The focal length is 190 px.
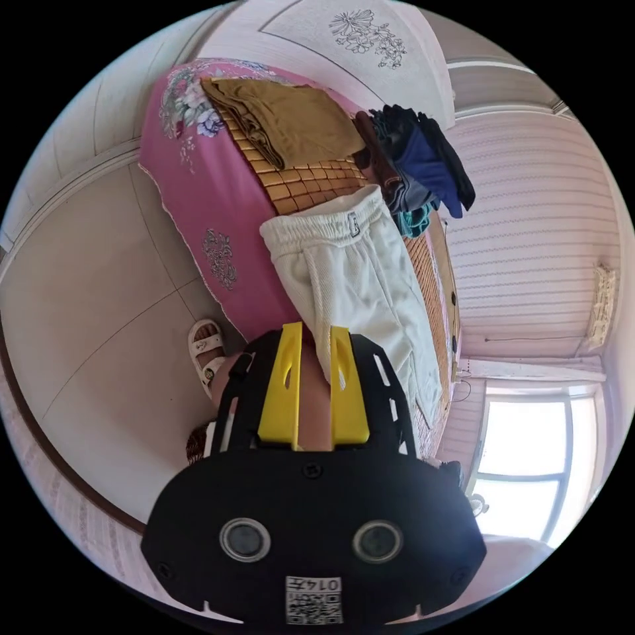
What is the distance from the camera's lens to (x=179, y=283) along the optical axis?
575 mm

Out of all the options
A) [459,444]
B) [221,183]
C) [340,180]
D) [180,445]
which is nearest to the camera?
[221,183]

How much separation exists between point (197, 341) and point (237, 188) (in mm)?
555

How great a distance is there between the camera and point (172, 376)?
0.55 m

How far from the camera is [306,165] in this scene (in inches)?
10.83

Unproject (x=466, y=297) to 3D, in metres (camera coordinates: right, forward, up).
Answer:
(1.914, 1.965, 0.345)

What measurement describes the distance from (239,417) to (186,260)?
77.1 cm

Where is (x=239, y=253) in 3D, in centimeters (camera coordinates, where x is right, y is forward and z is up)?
(-13.4, 27.8, 11.7)

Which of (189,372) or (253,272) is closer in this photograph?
(253,272)

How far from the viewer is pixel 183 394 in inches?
22.67

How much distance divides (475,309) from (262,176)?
277.5cm

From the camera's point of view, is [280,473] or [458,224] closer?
[280,473]

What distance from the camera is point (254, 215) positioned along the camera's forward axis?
9.30 inches

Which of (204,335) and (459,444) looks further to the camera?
(459,444)

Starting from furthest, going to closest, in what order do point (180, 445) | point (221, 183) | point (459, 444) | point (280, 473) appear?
1. point (459, 444)
2. point (180, 445)
3. point (221, 183)
4. point (280, 473)

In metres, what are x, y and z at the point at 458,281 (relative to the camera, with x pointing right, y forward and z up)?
(1.752, 1.926, 0.542)

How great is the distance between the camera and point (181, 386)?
22.57 inches

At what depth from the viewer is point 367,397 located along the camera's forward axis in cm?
7.5

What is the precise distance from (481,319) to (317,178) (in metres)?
2.77

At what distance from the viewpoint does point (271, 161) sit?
21.9 centimetres

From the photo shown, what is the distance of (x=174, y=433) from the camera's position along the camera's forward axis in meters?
0.53

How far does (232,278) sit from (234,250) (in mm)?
78

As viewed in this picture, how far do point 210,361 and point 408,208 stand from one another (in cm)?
83.5
